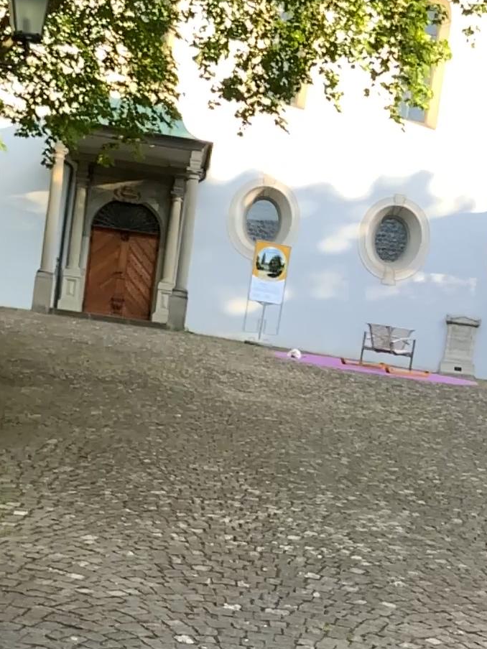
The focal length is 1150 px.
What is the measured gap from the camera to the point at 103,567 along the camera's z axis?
15.8 ft

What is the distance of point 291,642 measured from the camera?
4111 mm

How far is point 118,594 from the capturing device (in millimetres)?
4466

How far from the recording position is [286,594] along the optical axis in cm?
480
